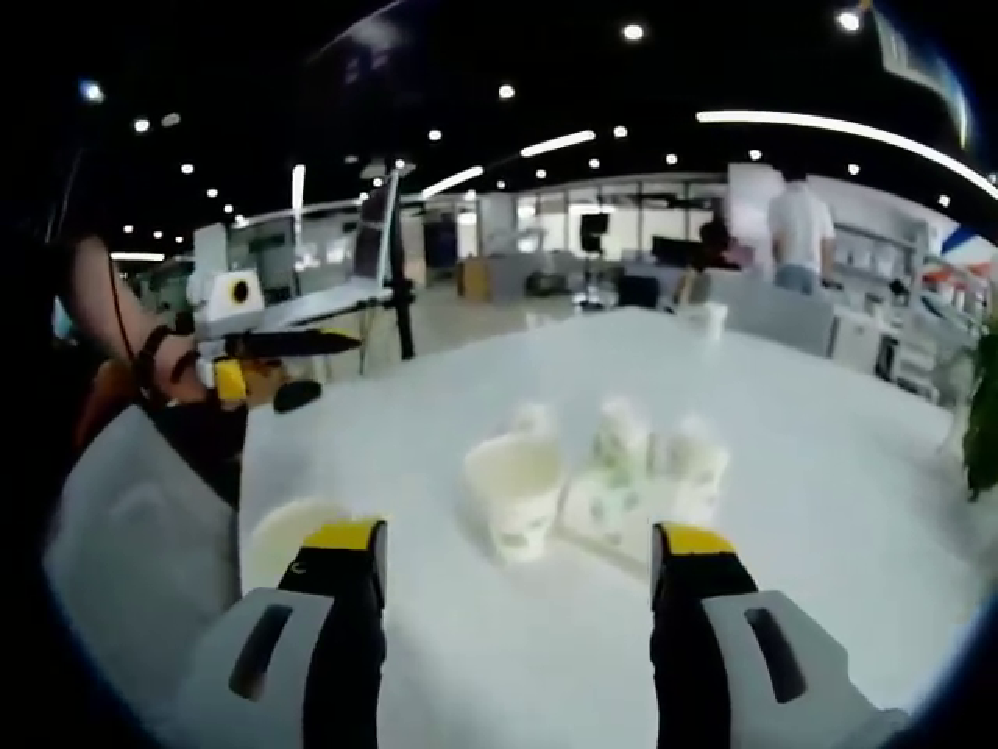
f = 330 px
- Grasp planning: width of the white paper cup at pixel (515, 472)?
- 6 cm
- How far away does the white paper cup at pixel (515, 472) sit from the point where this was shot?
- 22 cm
